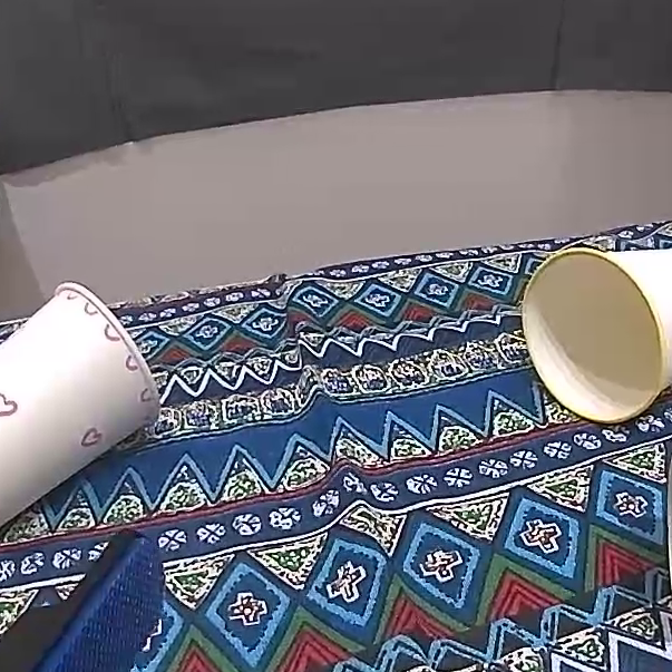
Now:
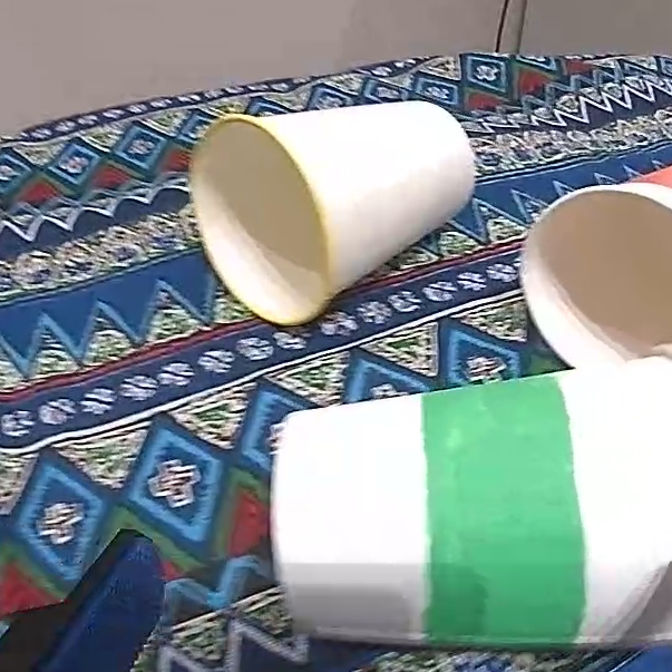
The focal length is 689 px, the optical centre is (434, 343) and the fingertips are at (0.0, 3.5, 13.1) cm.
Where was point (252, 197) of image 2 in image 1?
[575, 322]
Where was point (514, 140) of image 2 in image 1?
out of view
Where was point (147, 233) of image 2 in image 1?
[468, 356]
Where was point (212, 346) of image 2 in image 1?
[550, 439]
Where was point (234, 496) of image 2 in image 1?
[594, 545]
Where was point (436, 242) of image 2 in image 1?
out of view
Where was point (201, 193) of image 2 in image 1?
[529, 319]
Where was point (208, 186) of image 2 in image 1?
[536, 313]
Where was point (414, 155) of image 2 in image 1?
out of view
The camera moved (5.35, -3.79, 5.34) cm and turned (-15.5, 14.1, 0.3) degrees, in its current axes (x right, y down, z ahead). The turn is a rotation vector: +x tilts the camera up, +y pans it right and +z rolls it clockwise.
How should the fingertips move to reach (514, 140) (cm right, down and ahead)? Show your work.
Match in image 1: out of view, so can't triangulate
Estimated depth ≈ 34.4 cm
Right of the camera ≈ 4.1 cm
Down from the camera ≈ -10.5 cm
Offset = (right, down, depth) - fingertips = (4.1, -10.5, 34.4) - (0.0, 3.5, 13.1) = (4.1, -14.0, 21.3) cm
Is that point where the fingertips would close? no
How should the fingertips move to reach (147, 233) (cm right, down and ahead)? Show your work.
Match in image 1: (468, 356)
Lens distortion: too large to triangulate
Estimated depth ≈ 26.6 cm
Right of the camera ≈ -11.9 cm
Down from the camera ≈ -4.6 cm
Offset = (right, down, depth) - fingertips = (-11.9, -4.6, 26.6) - (0.0, 3.5, 13.1) = (-11.9, -8.1, 13.5) cm
Is that point where the fingertips would close? no
